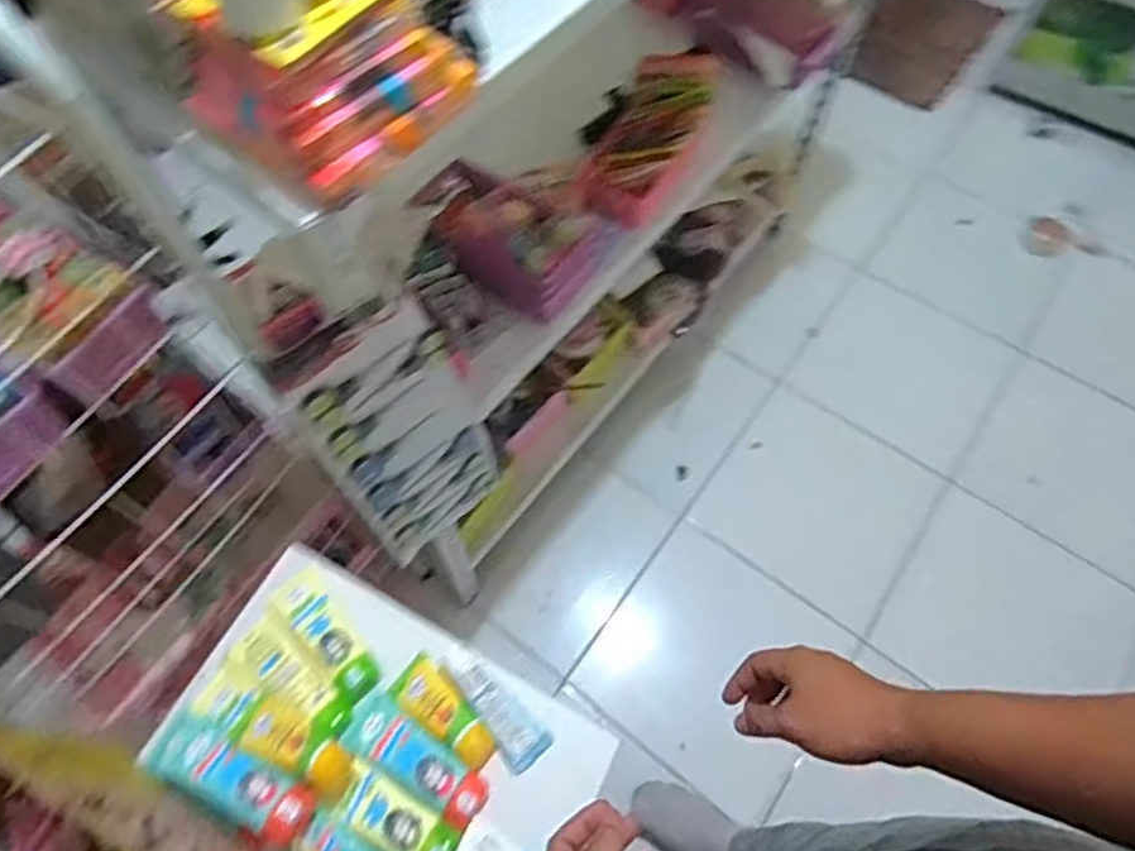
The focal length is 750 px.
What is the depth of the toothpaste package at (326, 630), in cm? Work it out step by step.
Endpoints: (286, 581), (368, 693)
Physical span ≈ 13.8 cm
Span in pixels = √((368 - 286)² + (693 - 581)²) = 139 px
Depth = focal length × physical span / span in pixels = 750 × 13.8 / 139 = 74.5 cm
